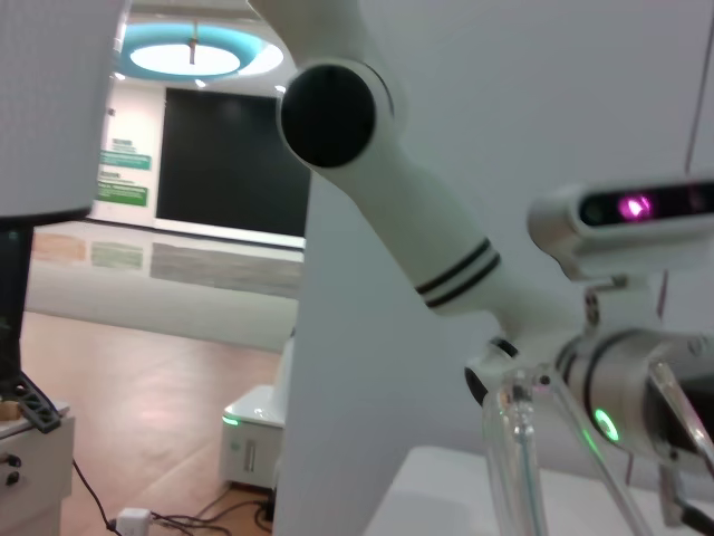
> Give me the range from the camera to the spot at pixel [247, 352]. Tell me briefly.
The depth of the spot at pixel [247, 352] is 12.2ft.
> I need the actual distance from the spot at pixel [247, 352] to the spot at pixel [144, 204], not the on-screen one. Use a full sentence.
The straight-line distance between the spot at pixel [247, 352] and the spot at pixel [144, 204] is 7.6ft.
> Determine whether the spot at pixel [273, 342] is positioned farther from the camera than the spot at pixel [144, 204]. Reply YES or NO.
NO.
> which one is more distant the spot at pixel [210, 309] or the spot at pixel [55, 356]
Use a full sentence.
Ranking the spot at pixel [210, 309] and the spot at pixel [55, 356] by depth, the farther comes out as the spot at pixel [210, 309].
